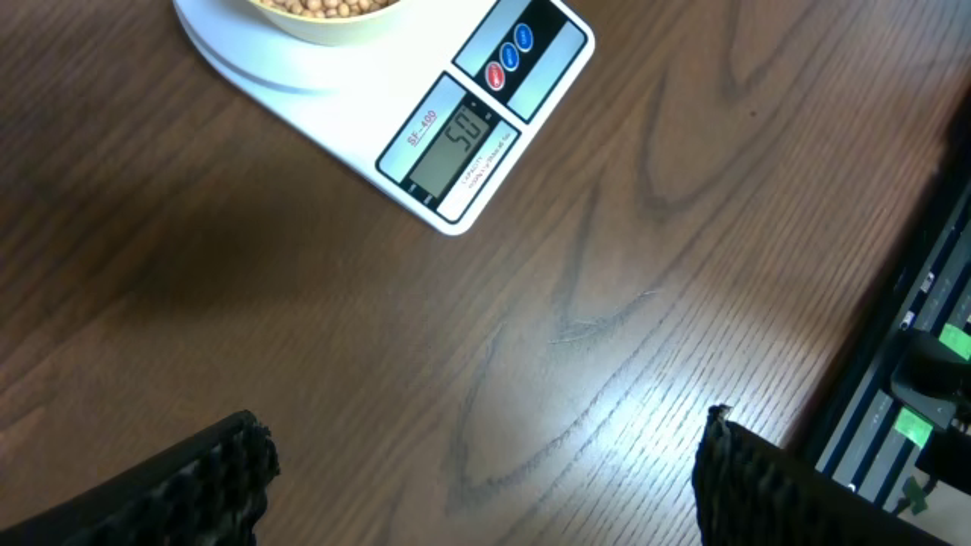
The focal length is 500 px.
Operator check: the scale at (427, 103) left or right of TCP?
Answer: For the scale at (427, 103), it's left.
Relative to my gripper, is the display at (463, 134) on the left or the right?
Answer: Left, as far as I can tell.
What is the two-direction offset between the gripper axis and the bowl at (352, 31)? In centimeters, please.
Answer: The sideways and vertical offset from the gripper's axis to the bowl at (352, 31) is 6.2 cm left and 7.3 cm up.
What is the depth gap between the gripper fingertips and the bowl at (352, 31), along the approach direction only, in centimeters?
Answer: Still 17.8 cm.
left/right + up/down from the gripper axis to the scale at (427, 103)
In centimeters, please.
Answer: The alignment correction needed for the scale at (427, 103) in the gripper frame is 3.4 cm left and 3.7 cm up.
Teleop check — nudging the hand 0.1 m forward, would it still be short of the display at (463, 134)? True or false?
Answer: True.
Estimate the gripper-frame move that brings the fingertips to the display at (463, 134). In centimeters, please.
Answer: Move 1.4 cm left, 2.1 cm up and 21.2 cm forward.
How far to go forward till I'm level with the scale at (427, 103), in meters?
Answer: Something like 0.214 m.
